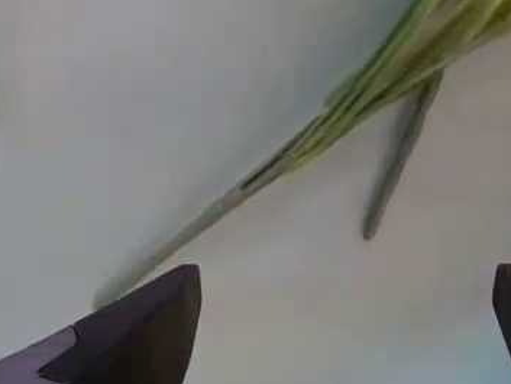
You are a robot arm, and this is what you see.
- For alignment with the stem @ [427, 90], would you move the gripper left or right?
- Right, I think.
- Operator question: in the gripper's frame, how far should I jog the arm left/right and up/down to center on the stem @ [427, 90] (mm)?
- Move 30 mm to the right and 36 mm up.
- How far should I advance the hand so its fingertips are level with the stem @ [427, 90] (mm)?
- Roughly 82 mm ahead of the tips.
